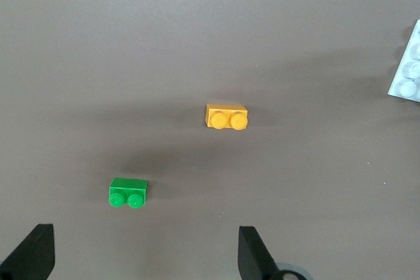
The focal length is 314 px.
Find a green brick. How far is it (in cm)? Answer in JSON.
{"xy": [127, 193], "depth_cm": 53.1}
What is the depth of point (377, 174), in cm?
56.5
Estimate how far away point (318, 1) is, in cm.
49.3
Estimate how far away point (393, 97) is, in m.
0.53
